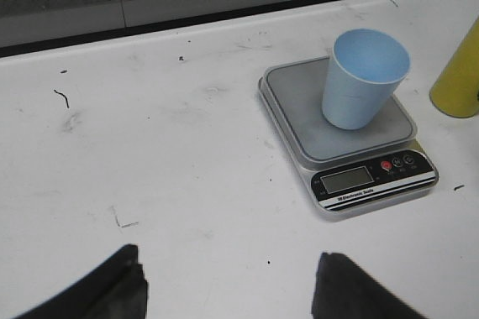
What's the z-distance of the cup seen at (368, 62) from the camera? roughly 43.5 cm
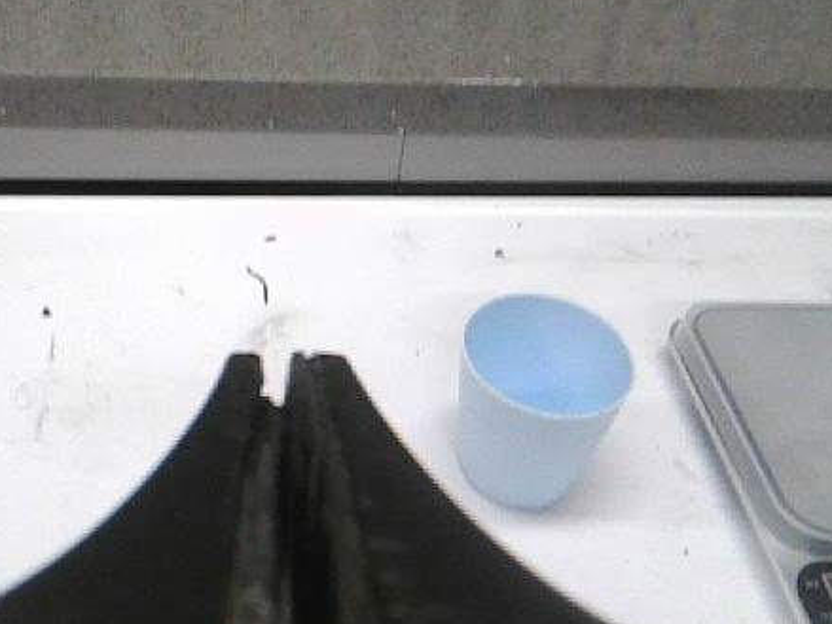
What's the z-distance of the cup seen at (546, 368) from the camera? roughly 46.3 cm
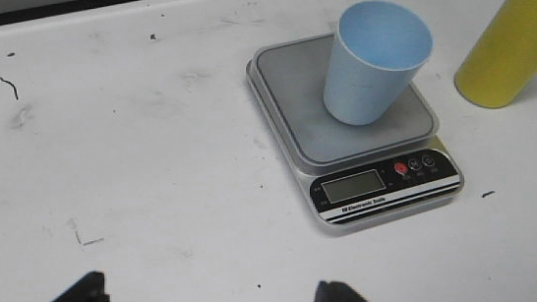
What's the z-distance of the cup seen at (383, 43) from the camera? roughly 41.7 cm
